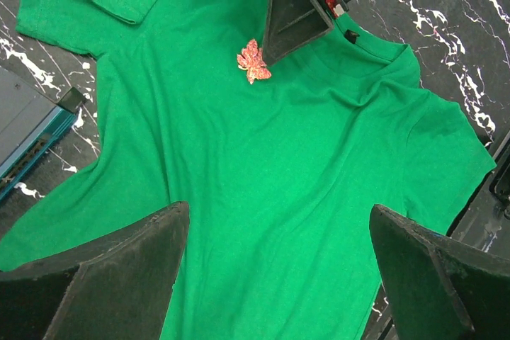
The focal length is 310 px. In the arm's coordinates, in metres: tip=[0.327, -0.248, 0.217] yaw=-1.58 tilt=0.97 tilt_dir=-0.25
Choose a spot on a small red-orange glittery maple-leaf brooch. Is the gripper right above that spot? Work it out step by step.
Small red-orange glittery maple-leaf brooch: pixel (251, 63)
Where the gripper would land: (223, 198)
Gap right in the image ≈ 0.029 m
Gap up in the image ≈ 0.150 m
Image right, in the arm's axes = (cos(yaw), sin(yaw)) = (cos(-1.58), sin(-1.58)) = (-0.009, -1.000)
Image up, in the arm's axes = (-sin(yaw), cos(yaw)) = (1.000, -0.009)
Move = gap right × image right + gap up × image up = 0.029 × (-0.009, -1.000) + 0.150 × (1.000, -0.009) = (0.150, -0.030) m
Target = tip + move = (0.327, -0.248) + (0.150, -0.030) = (0.477, -0.278) m
Distance to move = √(0.150² + (-0.030)²) = 0.153 m
Lined up (within 0.02 m)? 0.153 ≥ 0.02, so no
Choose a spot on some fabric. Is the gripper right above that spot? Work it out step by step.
Fabric: pixel (282, 151)
Where the gripper would land: (223, 198)
Gap right in the image ≈ 0.068 m
Gap up in the image ≈ 0.053 m
Image right, in the arm's axes = (cos(yaw), sin(yaw)) = (cos(-1.58), sin(-1.58)) = (-0.009, -1.000)
Image up, in the arm's axes = (-sin(yaw), cos(yaw)) = (1.000, -0.009)
Move = gap right × image right + gap up × image up = 0.068 × (-0.009, -1.000) + 0.053 × (1.000, -0.009) = (0.052, -0.068) m
Target = tip + move = (0.327, -0.248) + (0.052, -0.068) = (0.379, -0.316) m
Distance to move = √(0.052² + (-0.068)²) = 0.086 m
Lined up (within 0.02 m)? 0.086 ≥ 0.02, so no
